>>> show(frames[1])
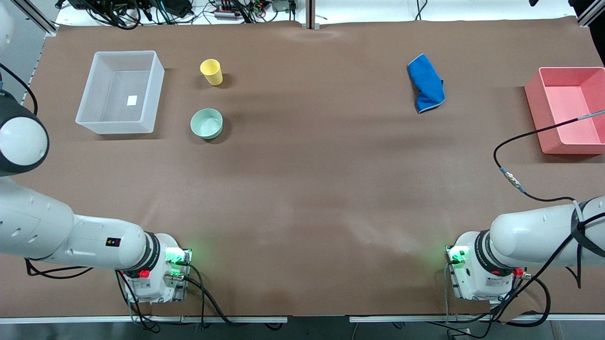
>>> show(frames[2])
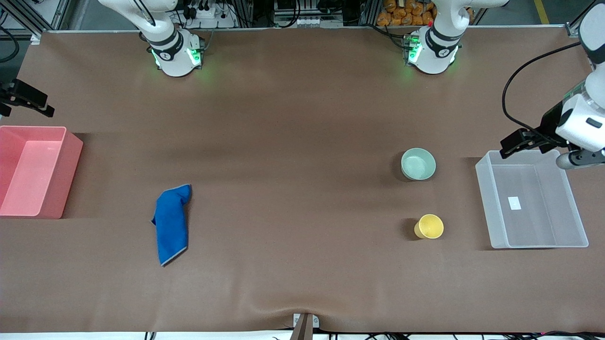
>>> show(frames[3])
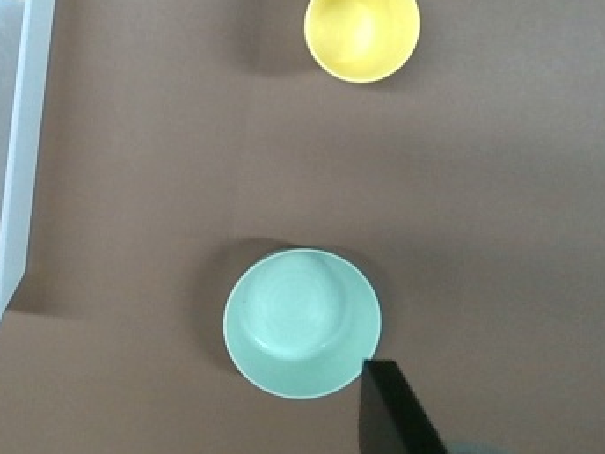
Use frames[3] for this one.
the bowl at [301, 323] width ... 13 cm
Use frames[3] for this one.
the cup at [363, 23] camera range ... 53 cm
